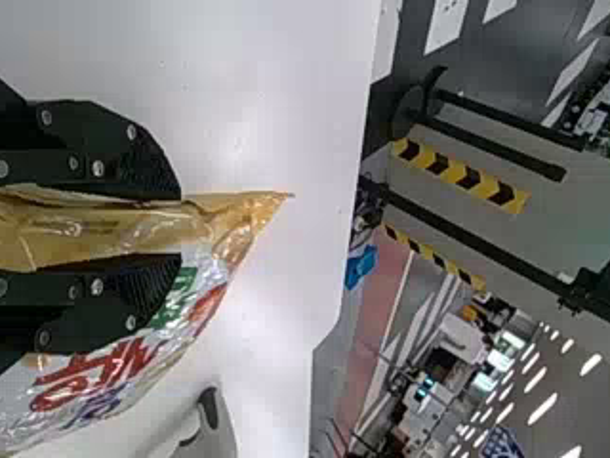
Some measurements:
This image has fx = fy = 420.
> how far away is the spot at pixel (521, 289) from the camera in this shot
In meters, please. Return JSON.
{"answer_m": 2.34}
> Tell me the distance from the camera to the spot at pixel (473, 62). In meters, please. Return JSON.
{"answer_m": 2.82}
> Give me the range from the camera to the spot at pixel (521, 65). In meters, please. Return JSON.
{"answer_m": 3.82}
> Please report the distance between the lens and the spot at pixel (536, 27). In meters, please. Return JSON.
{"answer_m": 3.57}
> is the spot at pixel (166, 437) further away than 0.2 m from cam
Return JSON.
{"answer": true}
